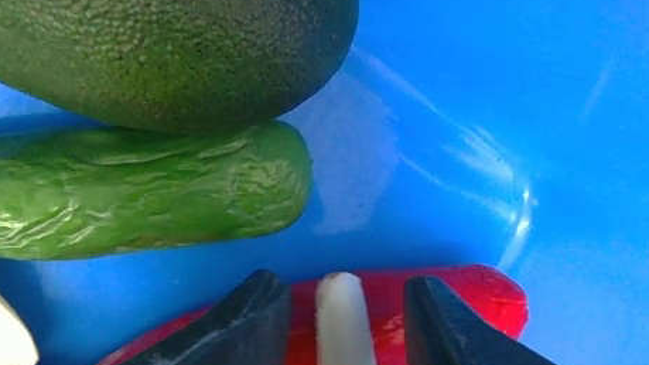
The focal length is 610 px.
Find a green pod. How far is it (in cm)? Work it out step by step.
Location: (69, 194)
Opposite edges: (34, 134), (35, 258)
Size in pixels = √((35 − 34)² + (258 − 134)²) = 124 px
Actual size ≈ 2.5 cm
Depth = focal length × actual size / size in pixels = 610 × 2.5 / 124 = 12.3 cm
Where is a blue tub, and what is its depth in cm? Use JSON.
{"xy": [635, 112], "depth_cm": 13.1}
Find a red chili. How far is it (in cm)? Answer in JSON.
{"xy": [481, 286], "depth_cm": 17.6}
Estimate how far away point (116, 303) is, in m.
0.155
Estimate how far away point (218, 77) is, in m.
0.100
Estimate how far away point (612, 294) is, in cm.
18.1
